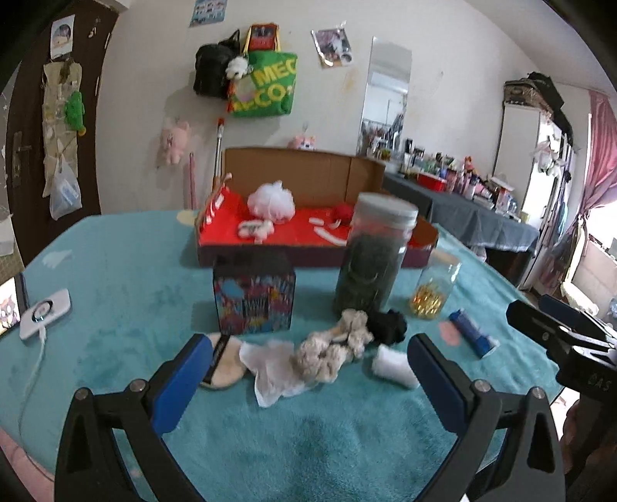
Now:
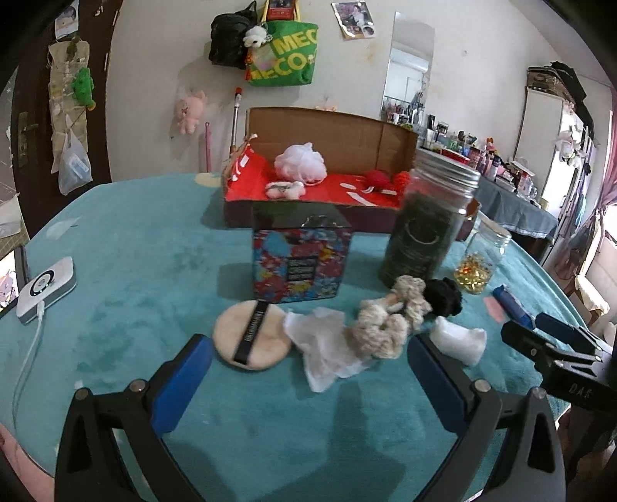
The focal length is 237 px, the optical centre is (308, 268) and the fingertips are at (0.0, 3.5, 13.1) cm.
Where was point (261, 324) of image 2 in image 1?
[222, 352]
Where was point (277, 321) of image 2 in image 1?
[235, 350]
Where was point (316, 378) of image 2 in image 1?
[264, 396]
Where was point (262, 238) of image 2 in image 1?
[220, 284]
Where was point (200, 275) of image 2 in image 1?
[177, 311]
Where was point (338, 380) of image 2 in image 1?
[283, 399]
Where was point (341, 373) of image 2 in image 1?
[285, 393]
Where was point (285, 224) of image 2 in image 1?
[239, 271]
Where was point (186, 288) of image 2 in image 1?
[166, 321]
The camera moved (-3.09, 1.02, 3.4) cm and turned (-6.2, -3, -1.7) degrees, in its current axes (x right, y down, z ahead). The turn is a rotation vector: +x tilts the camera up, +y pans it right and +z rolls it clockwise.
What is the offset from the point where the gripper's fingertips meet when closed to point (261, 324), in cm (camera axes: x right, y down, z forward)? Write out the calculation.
Same point in image 1: (222, 352)
Lens distortion: too large to triangulate
Depth ≈ 15.0 cm
Right of the camera ≈ -3.1 cm
Down from the camera ≈ 3.7 cm
Offset = (right, down, depth) − fingertips = (-3.1, 3.7, 15.0) − (0.0, 3.5, 13.1) = (-3.1, 0.2, 1.9) cm
Between the fingers? no
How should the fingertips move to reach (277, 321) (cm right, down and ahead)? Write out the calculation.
Same point in image 1: (235, 350)
Lens distortion: too large to triangulate
Depth ≈ 15.4 cm
Right of the camera ≈ -2.1 cm
Down from the camera ≈ 3.6 cm
Offset = (right, down, depth) − fingertips = (-2.1, 3.6, 15.4) − (0.0, 3.5, 13.1) = (-2.1, 0.1, 2.3) cm
Between the fingers? no
